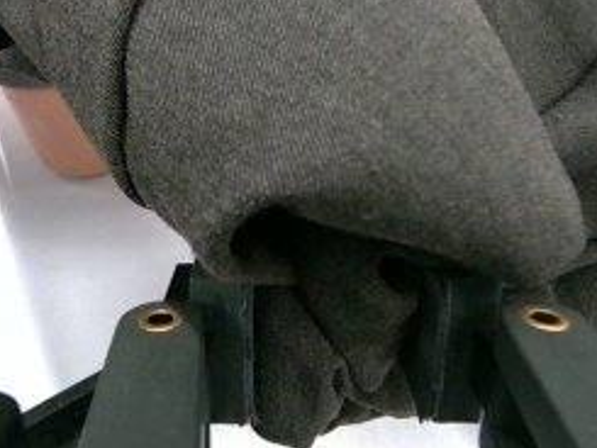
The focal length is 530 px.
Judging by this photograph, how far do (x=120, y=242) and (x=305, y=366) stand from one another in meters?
0.220

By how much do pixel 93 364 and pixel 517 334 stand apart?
212 millimetres

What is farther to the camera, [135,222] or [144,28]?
[135,222]

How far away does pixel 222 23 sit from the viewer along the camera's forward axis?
0.209ft

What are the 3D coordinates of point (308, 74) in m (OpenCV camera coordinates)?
(0.001, -0.018, 0.063)

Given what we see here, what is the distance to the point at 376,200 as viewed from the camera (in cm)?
6.4

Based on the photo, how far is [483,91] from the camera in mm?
64

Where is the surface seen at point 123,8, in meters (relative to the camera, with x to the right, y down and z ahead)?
(-0.022, -0.027, 0.064)

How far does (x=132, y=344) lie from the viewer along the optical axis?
0.068 meters

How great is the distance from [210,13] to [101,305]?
0.222m

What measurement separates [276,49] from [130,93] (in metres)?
0.021

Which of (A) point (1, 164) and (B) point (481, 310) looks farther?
(A) point (1, 164)

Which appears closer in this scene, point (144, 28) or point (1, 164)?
point (144, 28)

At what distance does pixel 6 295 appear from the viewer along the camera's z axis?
25.9 centimetres

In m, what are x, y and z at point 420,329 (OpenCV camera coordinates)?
(0.019, 0.017, 0.085)

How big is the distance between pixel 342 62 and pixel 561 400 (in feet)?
0.151

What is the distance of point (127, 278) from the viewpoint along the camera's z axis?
0.877 ft

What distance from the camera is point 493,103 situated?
0.065 metres

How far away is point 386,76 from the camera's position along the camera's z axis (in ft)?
0.205

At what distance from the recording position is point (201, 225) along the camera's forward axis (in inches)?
2.74

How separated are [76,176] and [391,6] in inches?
11.02
